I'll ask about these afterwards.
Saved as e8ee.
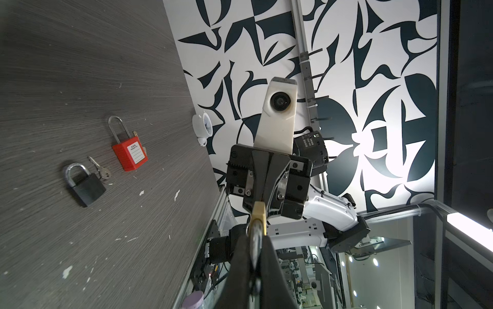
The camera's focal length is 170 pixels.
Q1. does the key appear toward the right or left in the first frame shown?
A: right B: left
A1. B

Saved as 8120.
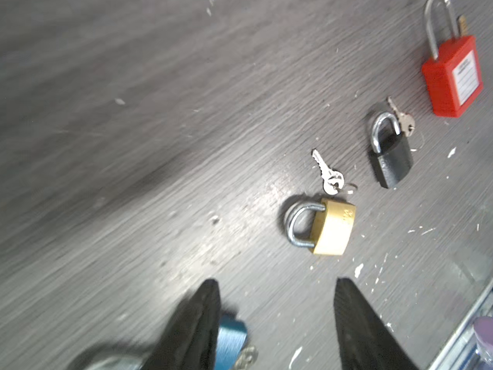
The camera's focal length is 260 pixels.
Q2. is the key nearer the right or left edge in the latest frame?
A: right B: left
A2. A

